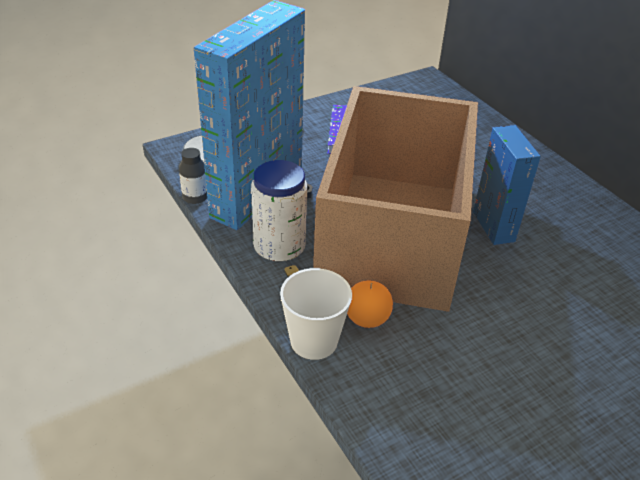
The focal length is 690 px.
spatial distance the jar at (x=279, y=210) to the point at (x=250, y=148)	12.4 cm.
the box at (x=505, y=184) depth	103.6 cm.
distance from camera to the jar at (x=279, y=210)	98.5 cm.
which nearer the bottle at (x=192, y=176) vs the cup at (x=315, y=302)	The cup.
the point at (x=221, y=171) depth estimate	104.6 cm.
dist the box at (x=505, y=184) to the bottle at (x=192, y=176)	49.0 cm.
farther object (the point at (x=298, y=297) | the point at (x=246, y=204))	The point at (x=246, y=204).
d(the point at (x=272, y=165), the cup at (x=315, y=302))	21.3 cm.
